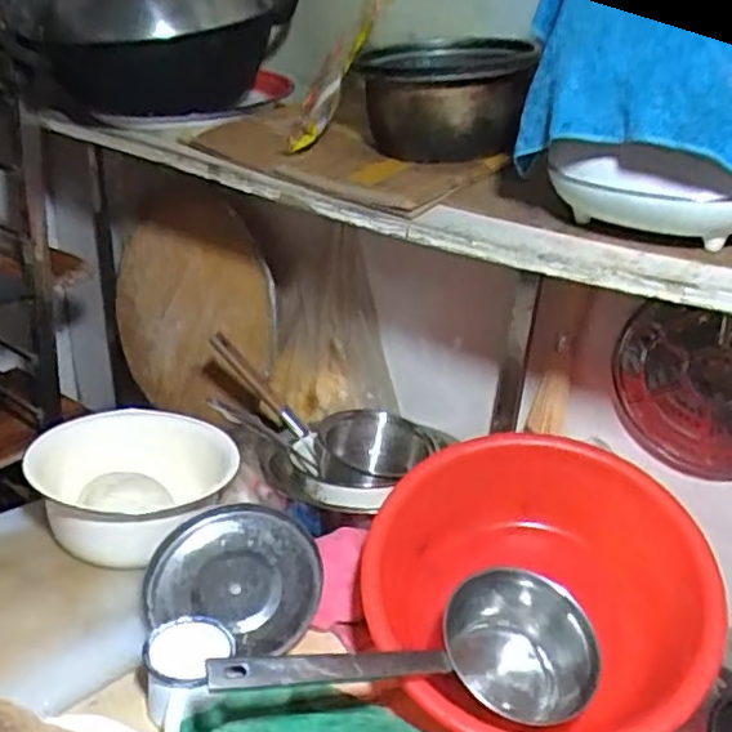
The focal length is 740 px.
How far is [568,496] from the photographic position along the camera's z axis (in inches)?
34.10

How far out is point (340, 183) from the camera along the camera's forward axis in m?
0.846

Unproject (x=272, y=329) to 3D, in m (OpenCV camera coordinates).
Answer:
(-0.160, -0.063, 1.263)

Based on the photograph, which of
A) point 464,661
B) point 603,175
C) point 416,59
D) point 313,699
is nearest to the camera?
point 603,175

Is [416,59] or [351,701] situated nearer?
[351,701]

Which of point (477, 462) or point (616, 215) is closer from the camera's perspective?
point (616, 215)

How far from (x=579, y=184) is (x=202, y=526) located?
0.593 metres

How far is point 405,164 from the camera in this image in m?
0.835

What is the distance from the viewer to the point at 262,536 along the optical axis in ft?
3.011

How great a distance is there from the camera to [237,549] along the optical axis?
915mm

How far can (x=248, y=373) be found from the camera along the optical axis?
3.732 ft

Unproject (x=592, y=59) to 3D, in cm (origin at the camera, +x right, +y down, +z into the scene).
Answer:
(17.8, -24.1, 58.2)

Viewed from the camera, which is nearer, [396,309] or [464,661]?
[464,661]

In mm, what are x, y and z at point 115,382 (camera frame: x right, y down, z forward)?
(-615, 40, 1814)

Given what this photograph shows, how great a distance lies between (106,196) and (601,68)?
3.873ft

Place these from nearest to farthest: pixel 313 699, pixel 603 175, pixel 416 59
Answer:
pixel 603 175
pixel 313 699
pixel 416 59

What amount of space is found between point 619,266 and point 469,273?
1.158 feet

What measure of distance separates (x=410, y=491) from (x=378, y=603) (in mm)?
146

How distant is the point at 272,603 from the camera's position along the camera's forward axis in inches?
34.40

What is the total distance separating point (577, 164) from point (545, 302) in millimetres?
304

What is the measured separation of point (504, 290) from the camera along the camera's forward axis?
103.0 cm

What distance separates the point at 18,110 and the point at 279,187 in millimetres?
595

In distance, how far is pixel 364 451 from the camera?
3.785 ft
